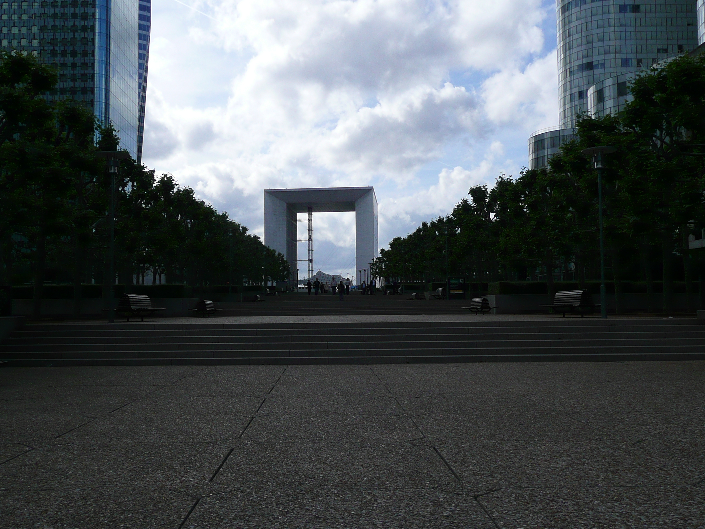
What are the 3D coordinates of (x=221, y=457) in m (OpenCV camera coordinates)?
(-1.16, 1.71, 5.54)

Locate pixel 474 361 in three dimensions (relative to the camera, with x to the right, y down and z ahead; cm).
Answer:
(274, 220, 1441)

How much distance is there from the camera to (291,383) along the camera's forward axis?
1071 centimetres

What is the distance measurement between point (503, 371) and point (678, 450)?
6714 millimetres

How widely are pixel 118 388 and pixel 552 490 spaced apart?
7.66 meters

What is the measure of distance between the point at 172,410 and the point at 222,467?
2973 millimetres

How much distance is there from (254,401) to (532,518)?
17.4ft

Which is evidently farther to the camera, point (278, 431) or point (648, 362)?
point (648, 362)

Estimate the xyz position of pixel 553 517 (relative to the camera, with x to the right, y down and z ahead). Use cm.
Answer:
(127, 160, 406)

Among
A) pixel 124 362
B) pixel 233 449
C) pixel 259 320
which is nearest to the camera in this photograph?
pixel 233 449

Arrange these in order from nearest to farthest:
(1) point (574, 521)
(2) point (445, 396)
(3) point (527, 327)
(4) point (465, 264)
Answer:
(1) point (574, 521), (2) point (445, 396), (3) point (527, 327), (4) point (465, 264)

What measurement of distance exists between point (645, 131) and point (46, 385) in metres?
19.7

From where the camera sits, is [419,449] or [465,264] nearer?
[419,449]

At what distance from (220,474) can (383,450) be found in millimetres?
1557

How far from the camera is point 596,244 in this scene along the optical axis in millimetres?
30493

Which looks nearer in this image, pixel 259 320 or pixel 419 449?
pixel 419 449

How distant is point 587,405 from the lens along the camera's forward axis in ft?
27.1

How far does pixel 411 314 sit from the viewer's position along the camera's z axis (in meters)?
28.0

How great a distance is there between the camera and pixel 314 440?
6.22 m

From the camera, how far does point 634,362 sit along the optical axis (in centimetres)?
1420

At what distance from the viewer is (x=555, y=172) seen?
3062 centimetres

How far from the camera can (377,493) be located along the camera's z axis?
453 cm

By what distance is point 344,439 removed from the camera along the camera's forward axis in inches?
248
